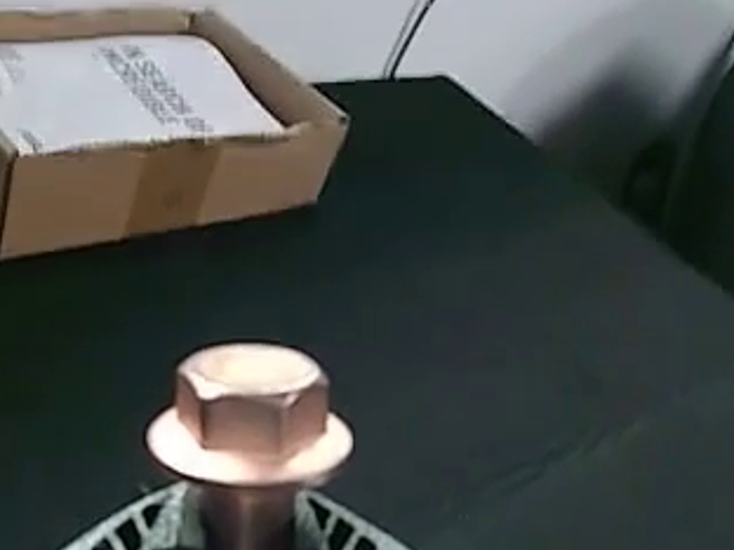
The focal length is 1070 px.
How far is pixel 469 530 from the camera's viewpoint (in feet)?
1.39

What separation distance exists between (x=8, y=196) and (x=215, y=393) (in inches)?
14.68

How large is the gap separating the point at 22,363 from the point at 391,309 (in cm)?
18.6

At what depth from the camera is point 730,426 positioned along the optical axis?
551mm

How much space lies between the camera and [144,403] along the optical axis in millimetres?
434

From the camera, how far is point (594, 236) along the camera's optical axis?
67.1 centimetres

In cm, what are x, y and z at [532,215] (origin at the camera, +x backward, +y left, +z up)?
(-66.3, -10.1, 3.6)

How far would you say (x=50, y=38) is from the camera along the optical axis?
59.0 centimetres

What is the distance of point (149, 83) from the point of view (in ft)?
1.92

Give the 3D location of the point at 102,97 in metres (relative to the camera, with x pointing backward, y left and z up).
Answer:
(-0.554, 0.136, 0.091)

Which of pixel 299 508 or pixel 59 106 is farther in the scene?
pixel 59 106

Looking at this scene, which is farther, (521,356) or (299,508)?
(521,356)

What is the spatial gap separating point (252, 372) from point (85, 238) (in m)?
0.40

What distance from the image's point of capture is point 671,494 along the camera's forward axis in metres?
0.49

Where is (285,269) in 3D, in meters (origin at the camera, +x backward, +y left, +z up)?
(-0.534, 0.041, 0.003)

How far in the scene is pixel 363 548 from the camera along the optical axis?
0.11 meters

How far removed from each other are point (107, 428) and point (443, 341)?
180mm

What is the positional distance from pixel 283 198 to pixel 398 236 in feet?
0.22

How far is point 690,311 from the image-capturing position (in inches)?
25.07

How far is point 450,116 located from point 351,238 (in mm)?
194
